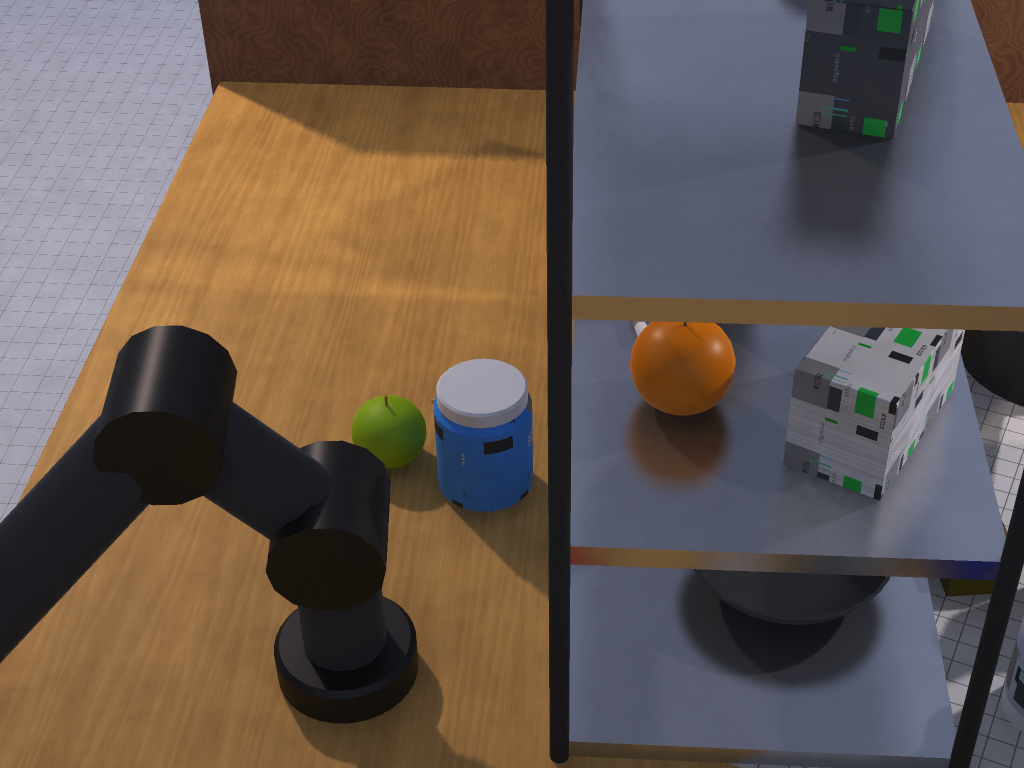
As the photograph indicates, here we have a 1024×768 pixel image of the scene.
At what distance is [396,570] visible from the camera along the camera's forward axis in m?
1.238

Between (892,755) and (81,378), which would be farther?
(81,378)

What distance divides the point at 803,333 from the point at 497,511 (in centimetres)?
30.8

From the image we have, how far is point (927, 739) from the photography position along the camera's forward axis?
1082 mm

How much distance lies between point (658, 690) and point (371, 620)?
21.1 cm

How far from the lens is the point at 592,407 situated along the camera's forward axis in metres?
1.067

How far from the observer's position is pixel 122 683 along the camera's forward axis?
1155 millimetres

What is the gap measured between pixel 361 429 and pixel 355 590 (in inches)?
10.83

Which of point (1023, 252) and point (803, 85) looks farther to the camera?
point (803, 85)

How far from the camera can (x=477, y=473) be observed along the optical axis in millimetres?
1253

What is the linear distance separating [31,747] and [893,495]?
62.2 centimetres

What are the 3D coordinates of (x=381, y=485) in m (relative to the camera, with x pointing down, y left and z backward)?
(0.069, 0.089, -1.069)

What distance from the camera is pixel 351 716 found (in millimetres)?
1113

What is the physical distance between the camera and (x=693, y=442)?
1038mm

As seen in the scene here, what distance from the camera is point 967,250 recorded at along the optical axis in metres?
0.871

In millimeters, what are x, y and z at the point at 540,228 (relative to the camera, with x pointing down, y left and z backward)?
(-159, -29, -1609)

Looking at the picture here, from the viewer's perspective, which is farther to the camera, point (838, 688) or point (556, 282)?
point (838, 688)
